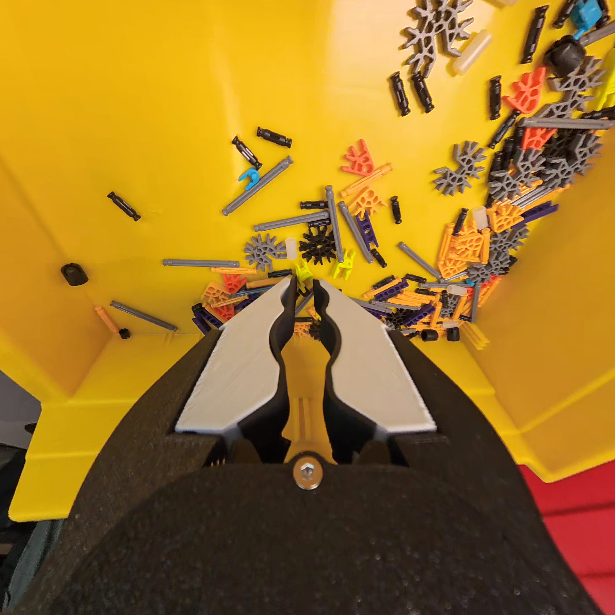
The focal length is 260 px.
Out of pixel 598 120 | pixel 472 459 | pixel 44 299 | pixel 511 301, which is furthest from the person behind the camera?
pixel 511 301

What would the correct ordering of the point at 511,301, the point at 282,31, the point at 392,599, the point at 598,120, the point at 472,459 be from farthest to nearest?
the point at 511,301 → the point at 598,120 → the point at 282,31 → the point at 472,459 → the point at 392,599

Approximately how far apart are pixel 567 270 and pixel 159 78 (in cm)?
20.2

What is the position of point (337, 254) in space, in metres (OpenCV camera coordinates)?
(0.016, -0.029, 0.140)

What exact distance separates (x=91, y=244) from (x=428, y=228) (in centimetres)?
17.9

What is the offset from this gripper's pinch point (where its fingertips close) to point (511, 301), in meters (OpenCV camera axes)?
(0.129, 0.011, 0.011)

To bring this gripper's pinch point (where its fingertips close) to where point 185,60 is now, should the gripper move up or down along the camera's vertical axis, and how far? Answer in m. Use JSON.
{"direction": "up", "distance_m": 0.072}

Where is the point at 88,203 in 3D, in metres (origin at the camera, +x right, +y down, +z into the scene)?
(-0.102, -0.049, 0.120)

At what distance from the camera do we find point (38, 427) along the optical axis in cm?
14.0

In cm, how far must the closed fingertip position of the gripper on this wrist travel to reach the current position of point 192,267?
6.7

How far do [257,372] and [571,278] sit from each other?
162mm

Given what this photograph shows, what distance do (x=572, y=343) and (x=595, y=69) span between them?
0.118 m

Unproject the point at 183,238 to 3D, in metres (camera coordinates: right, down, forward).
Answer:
(-0.065, -0.036, 0.135)

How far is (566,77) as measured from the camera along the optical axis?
101 millimetres

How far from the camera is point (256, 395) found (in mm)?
72

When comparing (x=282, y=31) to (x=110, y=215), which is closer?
(x=282, y=31)

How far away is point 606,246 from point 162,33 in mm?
198

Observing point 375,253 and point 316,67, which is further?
point 375,253

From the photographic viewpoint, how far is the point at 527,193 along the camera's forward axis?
0.431 ft

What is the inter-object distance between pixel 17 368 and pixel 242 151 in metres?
0.149

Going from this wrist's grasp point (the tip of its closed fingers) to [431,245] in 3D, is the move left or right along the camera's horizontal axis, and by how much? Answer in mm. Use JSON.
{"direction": "right", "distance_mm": 72}

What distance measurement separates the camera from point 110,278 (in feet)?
0.489

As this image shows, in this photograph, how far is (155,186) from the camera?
0.118 metres

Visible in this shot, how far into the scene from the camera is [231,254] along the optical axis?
0.144 metres

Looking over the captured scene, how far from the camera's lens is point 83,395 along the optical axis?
153mm

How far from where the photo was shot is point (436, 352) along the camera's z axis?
0.646 feet
